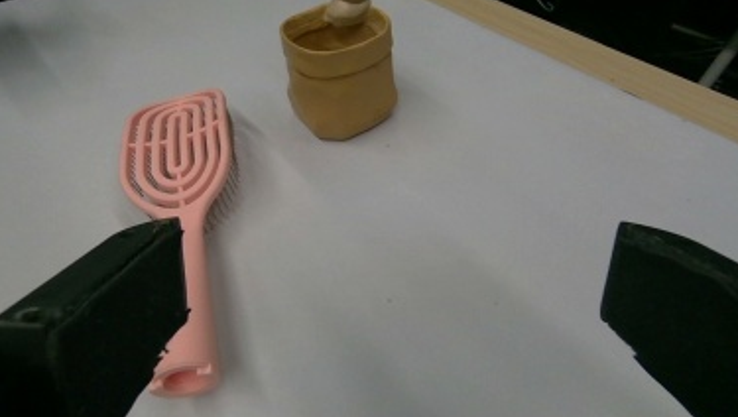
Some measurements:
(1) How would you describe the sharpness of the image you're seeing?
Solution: Slightly soft and grainy
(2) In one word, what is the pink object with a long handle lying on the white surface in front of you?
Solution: Hairbrush
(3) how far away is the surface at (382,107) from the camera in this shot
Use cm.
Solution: 32.5
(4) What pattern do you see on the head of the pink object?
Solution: It has concentric oval rings with open gaps between them.
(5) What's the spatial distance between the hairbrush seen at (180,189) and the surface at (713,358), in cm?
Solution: 25.8
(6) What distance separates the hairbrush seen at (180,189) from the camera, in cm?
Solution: 26.0
